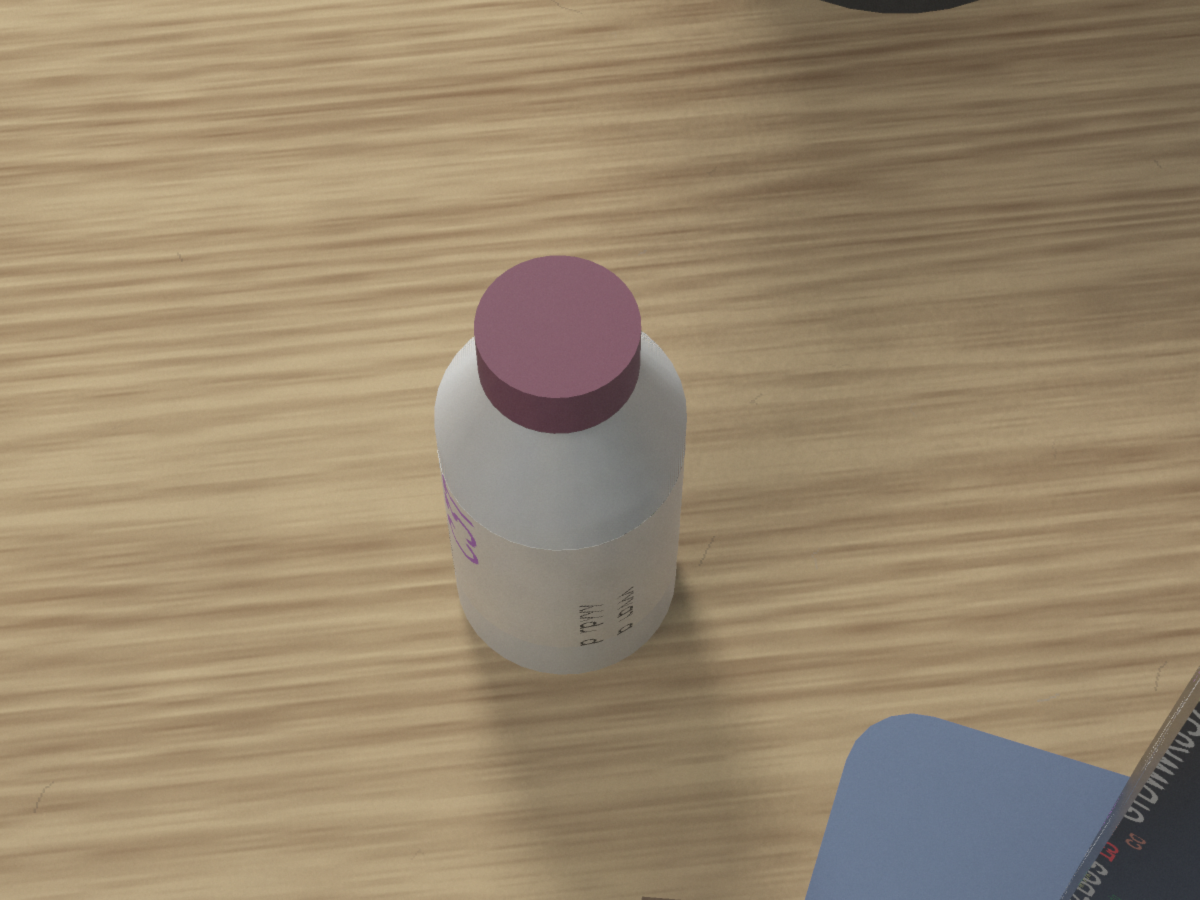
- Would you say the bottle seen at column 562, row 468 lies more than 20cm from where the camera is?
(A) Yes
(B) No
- (A)
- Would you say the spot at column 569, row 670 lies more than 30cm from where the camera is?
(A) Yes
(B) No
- (A)
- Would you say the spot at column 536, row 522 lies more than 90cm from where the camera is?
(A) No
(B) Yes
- (A)
